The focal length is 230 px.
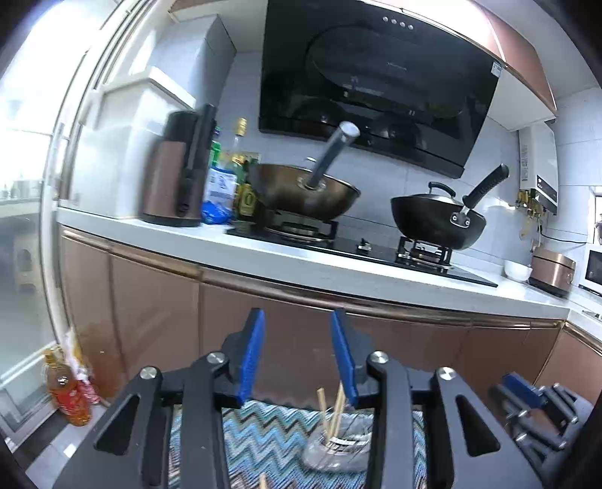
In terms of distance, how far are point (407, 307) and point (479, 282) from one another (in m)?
0.27

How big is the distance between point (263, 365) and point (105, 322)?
0.45 meters

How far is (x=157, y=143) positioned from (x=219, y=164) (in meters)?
0.20

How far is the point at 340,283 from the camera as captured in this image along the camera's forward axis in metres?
0.37

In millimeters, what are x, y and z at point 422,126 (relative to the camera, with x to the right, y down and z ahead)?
(476, -486, 692)

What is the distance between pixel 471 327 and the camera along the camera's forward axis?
378mm

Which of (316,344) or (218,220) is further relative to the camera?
(218,220)

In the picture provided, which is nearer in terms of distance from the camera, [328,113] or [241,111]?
[328,113]

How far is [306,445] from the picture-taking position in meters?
0.30

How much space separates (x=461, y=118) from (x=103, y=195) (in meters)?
1.15

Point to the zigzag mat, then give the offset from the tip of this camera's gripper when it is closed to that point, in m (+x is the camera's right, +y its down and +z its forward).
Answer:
[263,432], offset (-0.068, 0.312, 0.214)

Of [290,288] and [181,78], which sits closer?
[290,288]

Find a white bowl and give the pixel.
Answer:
(517,270)

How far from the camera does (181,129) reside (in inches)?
15.39

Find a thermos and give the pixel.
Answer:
[177, 169]

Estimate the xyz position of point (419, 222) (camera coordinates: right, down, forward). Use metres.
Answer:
(0.327, -0.082, 0.559)

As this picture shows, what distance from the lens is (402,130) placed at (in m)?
0.74

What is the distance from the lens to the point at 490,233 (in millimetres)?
877

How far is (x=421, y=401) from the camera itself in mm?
64

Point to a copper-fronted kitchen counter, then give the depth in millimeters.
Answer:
[320, 263], 364 millimeters

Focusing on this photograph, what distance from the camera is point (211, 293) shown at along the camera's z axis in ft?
1.29

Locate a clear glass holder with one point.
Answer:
(335, 449)
